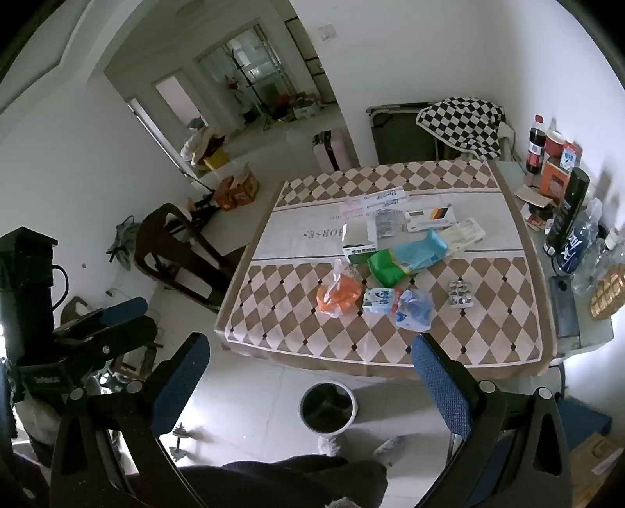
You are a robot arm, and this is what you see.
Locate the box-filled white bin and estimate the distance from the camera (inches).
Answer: I can't see the box-filled white bin here.
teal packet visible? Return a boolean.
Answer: True
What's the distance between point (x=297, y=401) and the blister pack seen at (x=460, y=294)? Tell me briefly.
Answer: Somewhere around 40.2 in.
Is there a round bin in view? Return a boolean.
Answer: True
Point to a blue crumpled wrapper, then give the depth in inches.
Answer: (x=415, y=310), 18.0 in
